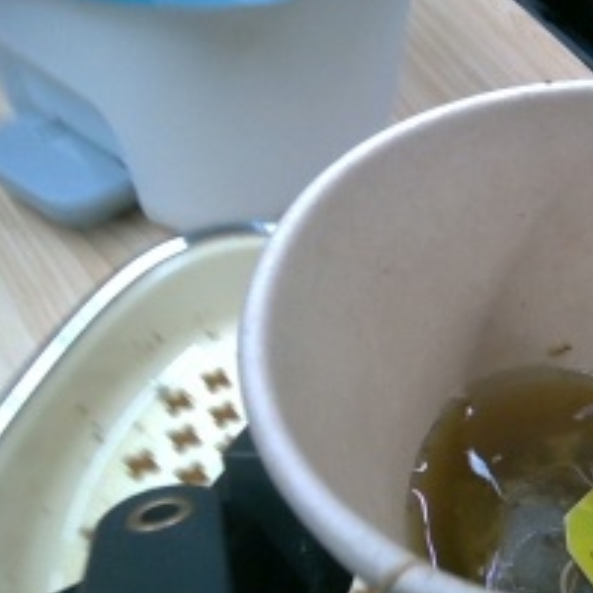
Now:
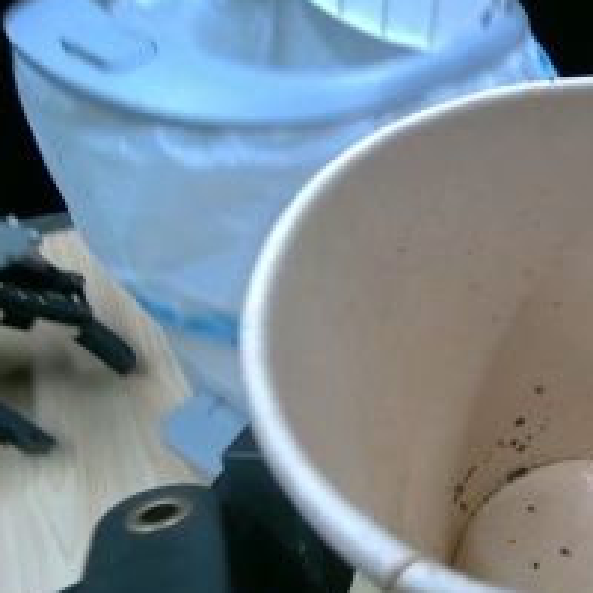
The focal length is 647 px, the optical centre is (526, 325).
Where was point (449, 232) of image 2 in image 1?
moved
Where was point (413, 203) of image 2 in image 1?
moved
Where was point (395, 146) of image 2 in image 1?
moved
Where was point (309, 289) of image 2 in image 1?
moved
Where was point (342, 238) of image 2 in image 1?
moved
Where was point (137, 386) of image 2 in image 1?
out of view
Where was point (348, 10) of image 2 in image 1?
out of view
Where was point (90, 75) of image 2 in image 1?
out of view
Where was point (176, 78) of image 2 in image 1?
out of view
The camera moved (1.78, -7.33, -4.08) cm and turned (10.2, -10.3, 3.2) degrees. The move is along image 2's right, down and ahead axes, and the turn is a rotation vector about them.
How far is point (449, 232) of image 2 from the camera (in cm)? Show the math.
Match in image 1: it moved, so can't triangulate
Estimated depth ≈ 9.8 cm
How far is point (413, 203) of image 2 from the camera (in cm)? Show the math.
Match in image 1: it moved, so can't triangulate
Estimated depth ≈ 9.2 cm
